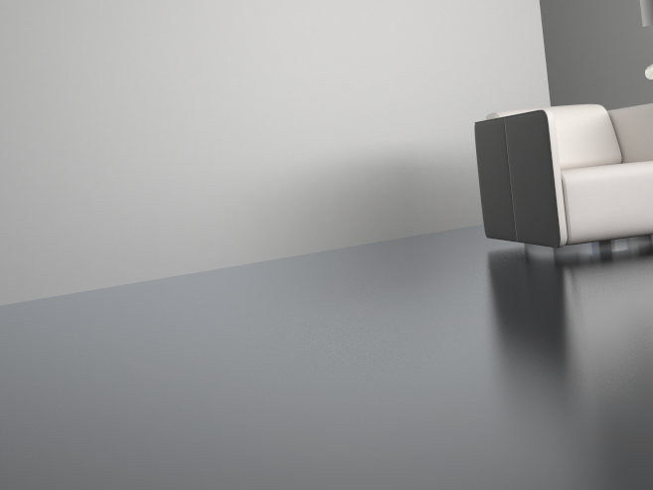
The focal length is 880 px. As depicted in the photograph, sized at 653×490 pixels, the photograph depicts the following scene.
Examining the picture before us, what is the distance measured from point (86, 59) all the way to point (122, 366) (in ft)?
7.82

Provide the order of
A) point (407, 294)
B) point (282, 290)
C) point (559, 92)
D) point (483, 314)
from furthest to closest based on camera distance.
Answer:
point (559, 92)
point (282, 290)
point (407, 294)
point (483, 314)

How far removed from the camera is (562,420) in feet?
5.27

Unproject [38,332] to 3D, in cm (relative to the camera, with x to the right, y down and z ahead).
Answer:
(-102, 30, 332)

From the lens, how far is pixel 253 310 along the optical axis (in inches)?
129

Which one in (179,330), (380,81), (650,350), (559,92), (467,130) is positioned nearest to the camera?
(650,350)

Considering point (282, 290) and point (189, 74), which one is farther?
point (189, 74)

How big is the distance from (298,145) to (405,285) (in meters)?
1.92

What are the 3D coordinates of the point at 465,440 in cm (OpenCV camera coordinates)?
(24, 33, 156)

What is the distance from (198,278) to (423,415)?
2.92 metres

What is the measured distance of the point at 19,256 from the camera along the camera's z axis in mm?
4306

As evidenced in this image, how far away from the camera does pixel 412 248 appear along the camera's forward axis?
4925mm

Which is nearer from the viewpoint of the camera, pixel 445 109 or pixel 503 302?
pixel 503 302

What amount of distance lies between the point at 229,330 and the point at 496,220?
1.95 meters

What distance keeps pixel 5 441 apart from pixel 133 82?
9.79 ft

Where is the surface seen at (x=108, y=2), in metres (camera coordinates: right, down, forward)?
(-1.13, -1.25, 4.50)

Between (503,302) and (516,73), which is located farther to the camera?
(516,73)

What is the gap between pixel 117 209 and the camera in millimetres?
4579

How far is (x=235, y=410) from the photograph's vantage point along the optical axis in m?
1.93

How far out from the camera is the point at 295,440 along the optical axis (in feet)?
5.51

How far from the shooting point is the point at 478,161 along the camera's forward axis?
456cm

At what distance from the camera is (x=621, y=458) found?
1.39 m

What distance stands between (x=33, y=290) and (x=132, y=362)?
1.96 meters
